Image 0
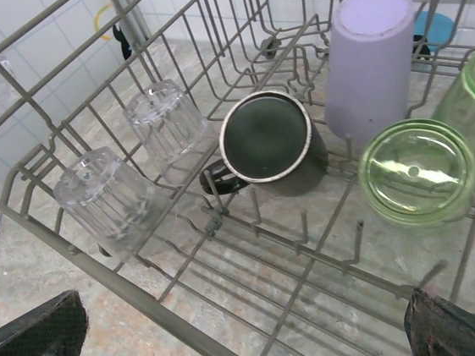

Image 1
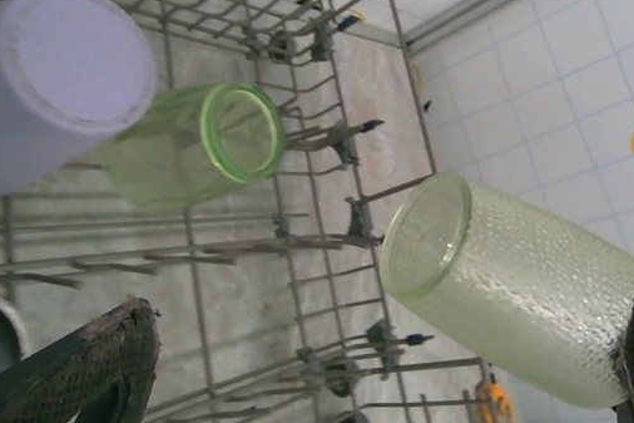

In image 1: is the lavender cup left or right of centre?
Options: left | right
left

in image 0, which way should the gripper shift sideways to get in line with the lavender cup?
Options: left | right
right

